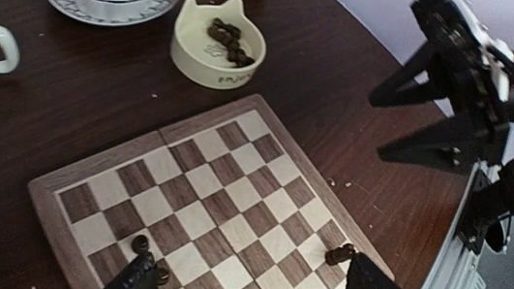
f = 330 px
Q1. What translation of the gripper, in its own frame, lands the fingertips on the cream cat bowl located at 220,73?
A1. Left 41 millimetres / down 46 millimetres / forward 314 millimetres.

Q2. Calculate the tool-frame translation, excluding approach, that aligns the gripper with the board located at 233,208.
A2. Left 18 millimetres / down 134 millimetres.

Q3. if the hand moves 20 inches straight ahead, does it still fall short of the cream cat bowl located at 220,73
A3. No.

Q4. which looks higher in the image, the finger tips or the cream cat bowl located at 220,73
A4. The cream cat bowl located at 220,73.

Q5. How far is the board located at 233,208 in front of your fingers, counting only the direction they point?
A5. 174 millimetres.

